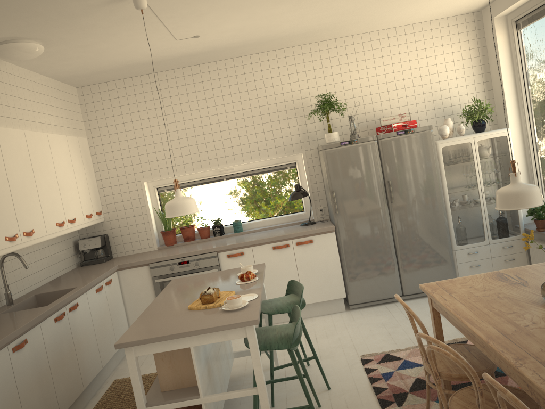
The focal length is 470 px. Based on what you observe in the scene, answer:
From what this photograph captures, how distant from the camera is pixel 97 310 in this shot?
4255 mm

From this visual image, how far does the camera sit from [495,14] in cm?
490

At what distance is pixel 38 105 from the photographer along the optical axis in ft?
14.2

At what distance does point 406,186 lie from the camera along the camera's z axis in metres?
4.83

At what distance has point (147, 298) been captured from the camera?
4.91m

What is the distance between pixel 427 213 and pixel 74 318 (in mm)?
3454

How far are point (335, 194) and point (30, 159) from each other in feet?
9.29

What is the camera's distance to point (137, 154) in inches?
211

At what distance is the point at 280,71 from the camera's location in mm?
5261

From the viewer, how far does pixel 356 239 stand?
4.88m

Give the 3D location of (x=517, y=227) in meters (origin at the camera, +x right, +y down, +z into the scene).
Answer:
(2.55, 0.28, 4.92)

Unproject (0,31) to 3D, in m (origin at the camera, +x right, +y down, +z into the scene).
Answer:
(-1.87, -1.17, 3.25)

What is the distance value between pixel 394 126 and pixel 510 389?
309 cm

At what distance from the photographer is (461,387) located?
3091 mm

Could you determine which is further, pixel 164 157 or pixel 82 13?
pixel 164 157

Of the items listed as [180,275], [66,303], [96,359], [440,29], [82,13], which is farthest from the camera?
[440,29]

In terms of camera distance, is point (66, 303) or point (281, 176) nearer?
point (66, 303)

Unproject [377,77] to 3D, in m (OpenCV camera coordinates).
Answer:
(1.17, -1.38, 5.26)

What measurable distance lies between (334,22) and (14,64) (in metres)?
2.92

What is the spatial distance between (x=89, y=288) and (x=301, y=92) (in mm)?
2989

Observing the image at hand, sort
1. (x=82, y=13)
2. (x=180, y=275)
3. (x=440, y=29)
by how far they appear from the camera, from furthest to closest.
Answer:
(x=440, y=29)
(x=180, y=275)
(x=82, y=13)

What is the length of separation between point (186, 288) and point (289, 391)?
108cm

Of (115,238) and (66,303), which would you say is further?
(115,238)
